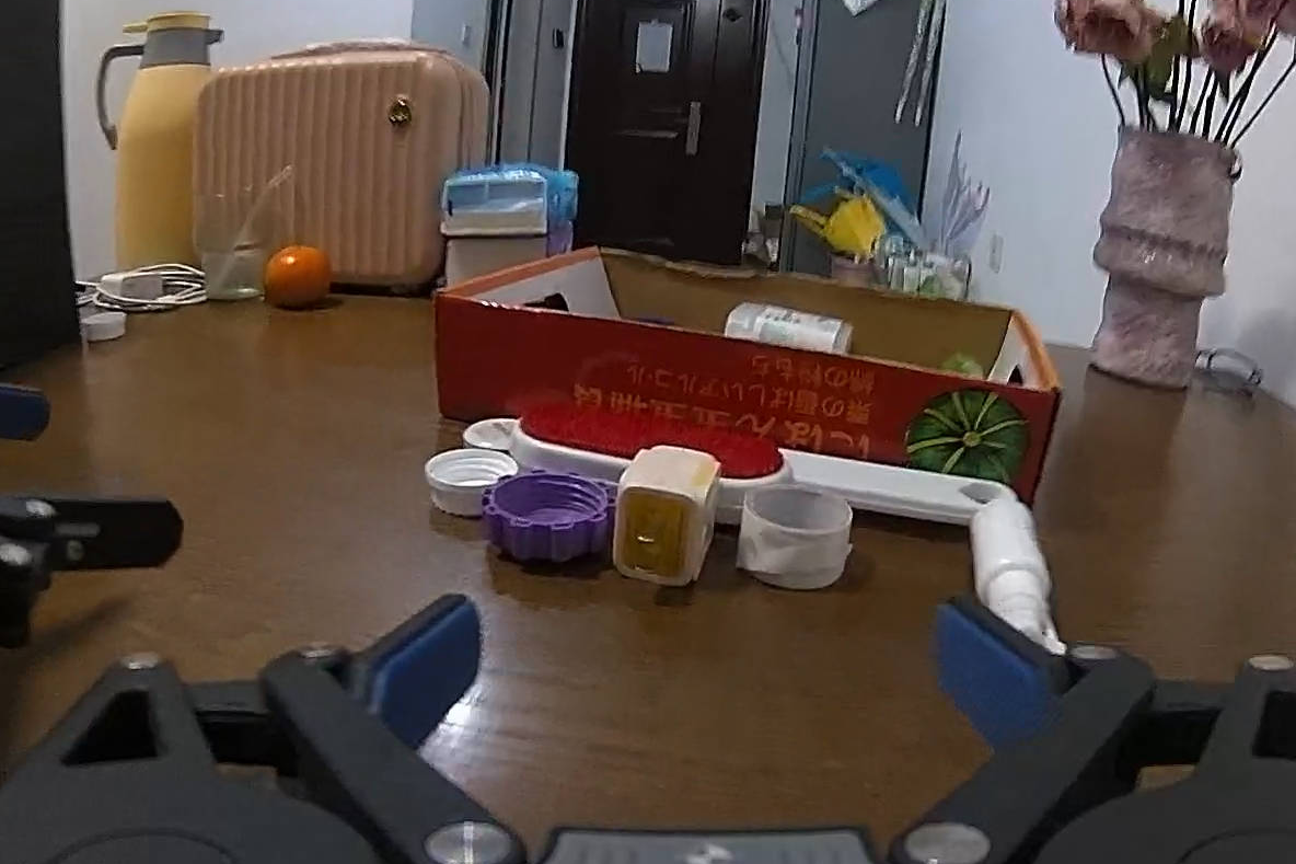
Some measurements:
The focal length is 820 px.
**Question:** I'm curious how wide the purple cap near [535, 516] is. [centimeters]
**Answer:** The physical width of the purple cap near [535, 516] comes out to 4.9 centimeters.

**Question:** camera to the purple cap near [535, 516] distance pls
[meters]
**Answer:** The purple cap near [535, 516] is at a depth of 0.312 meters.

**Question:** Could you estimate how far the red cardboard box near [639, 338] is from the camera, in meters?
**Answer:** Looking through the camera, the red cardboard box near [639, 338] is about 0.401 meters away.

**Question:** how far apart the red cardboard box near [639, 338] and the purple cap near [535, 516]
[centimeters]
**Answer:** The real-world distance between the red cardboard box near [639, 338] and the purple cap near [535, 516] is approximately 12.2 centimeters.

